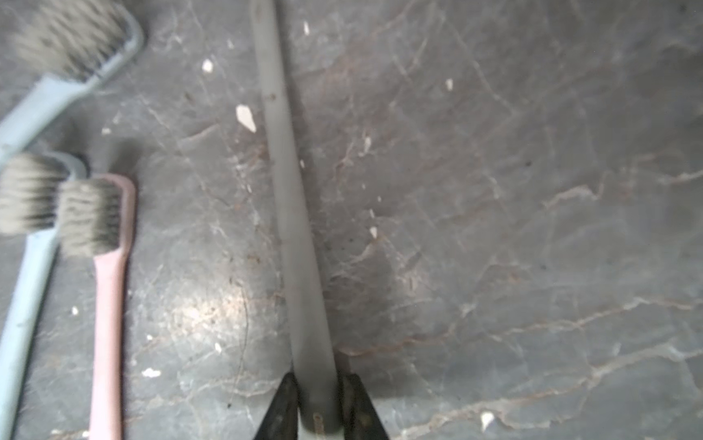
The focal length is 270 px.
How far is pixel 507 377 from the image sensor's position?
101 mm

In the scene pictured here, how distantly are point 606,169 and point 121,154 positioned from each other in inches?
5.38

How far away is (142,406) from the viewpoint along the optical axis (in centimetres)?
9.1

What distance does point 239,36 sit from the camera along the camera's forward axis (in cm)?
6.8

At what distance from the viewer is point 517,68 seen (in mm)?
76

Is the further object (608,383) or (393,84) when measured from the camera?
(608,383)

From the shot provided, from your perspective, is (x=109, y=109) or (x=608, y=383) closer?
(x=109, y=109)

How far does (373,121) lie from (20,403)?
0.511 ft

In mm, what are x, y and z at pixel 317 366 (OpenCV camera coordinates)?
(-12, 45, 87)

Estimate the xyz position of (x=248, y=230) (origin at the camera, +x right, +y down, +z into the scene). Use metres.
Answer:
(-0.032, 0.003, 0.080)

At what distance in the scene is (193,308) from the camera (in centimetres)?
8.4

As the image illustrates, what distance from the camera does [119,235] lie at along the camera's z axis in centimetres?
7.2

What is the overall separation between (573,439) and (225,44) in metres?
0.17

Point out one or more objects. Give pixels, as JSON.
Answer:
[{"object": "grey toothbrush", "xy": [284, 187]}]

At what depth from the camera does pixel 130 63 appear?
0.218ft

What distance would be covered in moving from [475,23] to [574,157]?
0.04 m

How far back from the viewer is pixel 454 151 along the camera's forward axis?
0.08m
